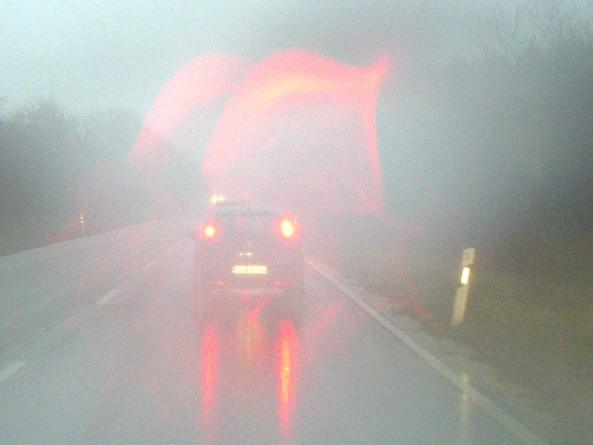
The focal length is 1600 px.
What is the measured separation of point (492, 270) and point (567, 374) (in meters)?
5.54

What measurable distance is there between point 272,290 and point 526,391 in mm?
10125

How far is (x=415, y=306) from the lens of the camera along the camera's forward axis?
18935mm

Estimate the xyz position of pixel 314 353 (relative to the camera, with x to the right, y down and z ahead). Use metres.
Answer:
(0.26, 1.89, 23.07)

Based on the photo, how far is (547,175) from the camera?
37.8 meters

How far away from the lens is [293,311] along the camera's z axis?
23.0 metres

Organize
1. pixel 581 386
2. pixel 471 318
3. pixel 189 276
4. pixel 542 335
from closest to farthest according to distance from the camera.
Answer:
pixel 581 386 < pixel 542 335 < pixel 471 318 < pixel 189 276

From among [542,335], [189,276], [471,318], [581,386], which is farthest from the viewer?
[189,276]

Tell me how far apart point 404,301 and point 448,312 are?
1.78 ft

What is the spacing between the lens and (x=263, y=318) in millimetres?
22998

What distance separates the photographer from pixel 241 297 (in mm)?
23015

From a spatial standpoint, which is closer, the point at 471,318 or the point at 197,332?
the point at 471,318

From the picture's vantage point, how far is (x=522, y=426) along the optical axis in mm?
10857

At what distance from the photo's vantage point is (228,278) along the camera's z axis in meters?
23.0

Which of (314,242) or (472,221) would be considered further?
(314,242)

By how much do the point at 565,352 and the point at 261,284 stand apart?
26.1ft

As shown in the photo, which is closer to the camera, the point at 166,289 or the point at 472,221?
the point at 472,221

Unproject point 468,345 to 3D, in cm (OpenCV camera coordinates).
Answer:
(200, 142, 1865)

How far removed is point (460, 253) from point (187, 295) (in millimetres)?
5440

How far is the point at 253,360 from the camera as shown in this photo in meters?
23.0

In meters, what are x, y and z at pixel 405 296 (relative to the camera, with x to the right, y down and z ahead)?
(1.28, 0.87, 18.87)

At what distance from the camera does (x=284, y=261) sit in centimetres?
2304

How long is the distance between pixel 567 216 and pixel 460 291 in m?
14.6
